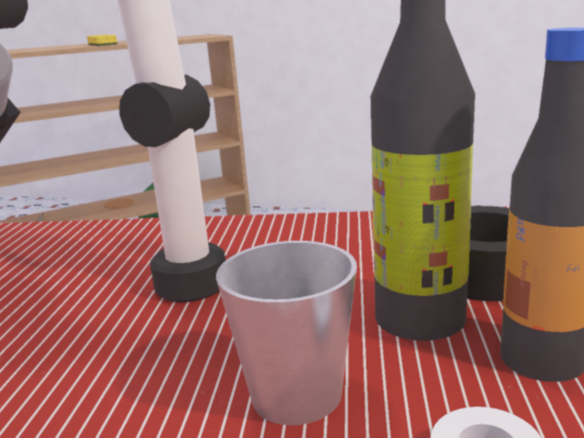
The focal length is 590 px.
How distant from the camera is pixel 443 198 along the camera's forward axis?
1.365ft

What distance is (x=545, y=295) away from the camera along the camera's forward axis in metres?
0.376

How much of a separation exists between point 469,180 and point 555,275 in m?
0.095

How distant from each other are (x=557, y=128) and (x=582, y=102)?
0.067ft

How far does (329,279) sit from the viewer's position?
40.5 cm

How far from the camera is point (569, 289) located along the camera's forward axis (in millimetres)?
371

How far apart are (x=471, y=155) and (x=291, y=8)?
8.454ft

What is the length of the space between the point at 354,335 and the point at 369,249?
171 mm

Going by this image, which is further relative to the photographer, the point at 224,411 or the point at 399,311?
the point at 399,311

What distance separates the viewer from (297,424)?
0.378 meters

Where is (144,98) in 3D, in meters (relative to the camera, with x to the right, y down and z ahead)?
(-0.119, -0.098, 0.487)

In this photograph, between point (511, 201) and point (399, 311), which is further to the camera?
point (399, 311)

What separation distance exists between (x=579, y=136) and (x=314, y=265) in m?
0.190

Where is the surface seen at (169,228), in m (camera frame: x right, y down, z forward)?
(-0.110, 0.009, 0.536)

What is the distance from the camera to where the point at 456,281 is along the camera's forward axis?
446 mm

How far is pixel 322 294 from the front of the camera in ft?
1.107

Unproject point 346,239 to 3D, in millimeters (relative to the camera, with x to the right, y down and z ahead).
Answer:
(61, 23, 659)

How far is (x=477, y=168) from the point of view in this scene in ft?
9.224

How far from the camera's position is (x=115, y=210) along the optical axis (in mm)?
2116

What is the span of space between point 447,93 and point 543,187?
9.1 centimetres
